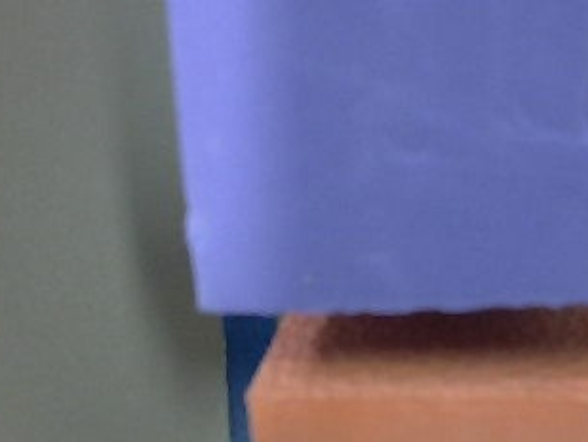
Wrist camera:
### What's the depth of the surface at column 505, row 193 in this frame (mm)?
Approximately 94 millimetres

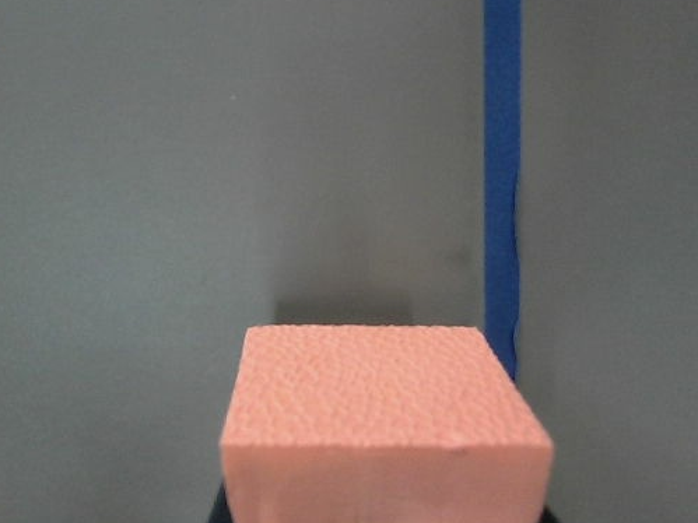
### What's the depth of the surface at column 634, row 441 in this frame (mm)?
Approximately 191 millimetres

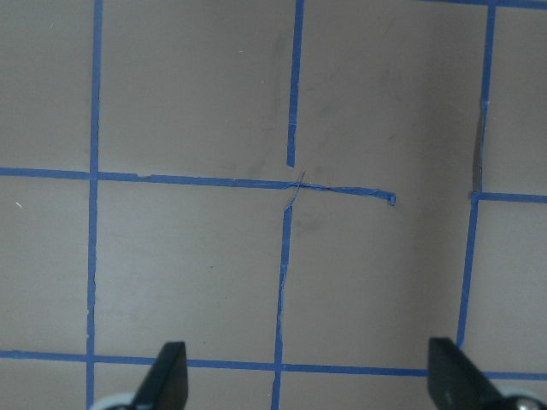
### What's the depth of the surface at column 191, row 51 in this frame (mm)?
Approximately 479 millimetres

